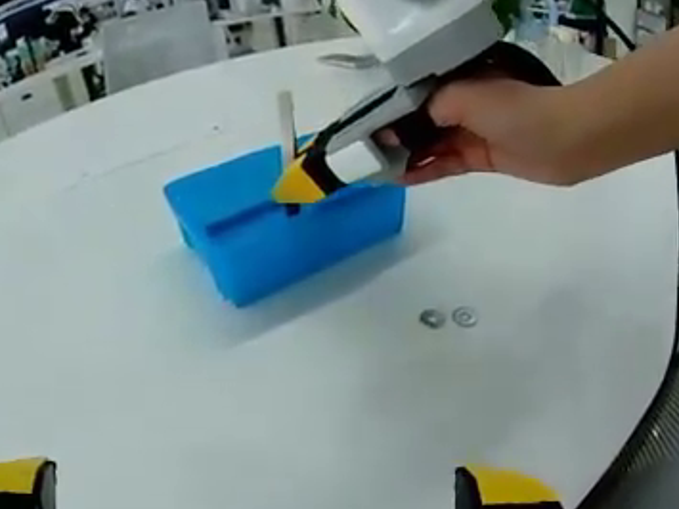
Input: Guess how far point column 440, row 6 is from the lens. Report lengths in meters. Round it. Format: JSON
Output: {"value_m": 0.16}
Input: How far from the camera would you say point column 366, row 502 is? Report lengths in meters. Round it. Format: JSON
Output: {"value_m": 0.17}
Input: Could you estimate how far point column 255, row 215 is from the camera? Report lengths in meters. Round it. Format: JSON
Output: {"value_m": 0.35}
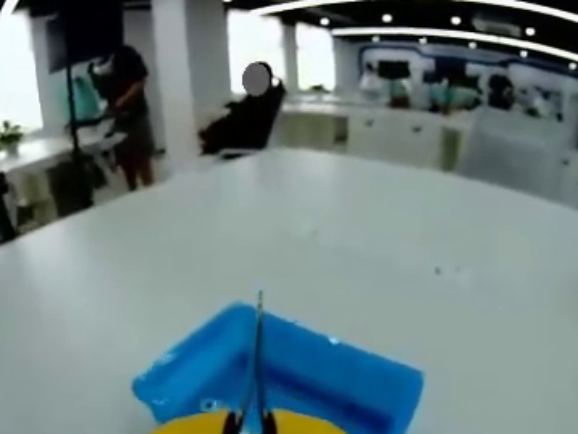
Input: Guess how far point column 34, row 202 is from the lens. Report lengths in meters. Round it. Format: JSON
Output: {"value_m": 2.20}
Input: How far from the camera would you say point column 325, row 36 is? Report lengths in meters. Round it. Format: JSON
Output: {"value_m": 5.40}
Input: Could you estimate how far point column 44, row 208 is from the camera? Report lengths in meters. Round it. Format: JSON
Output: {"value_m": 2.16}
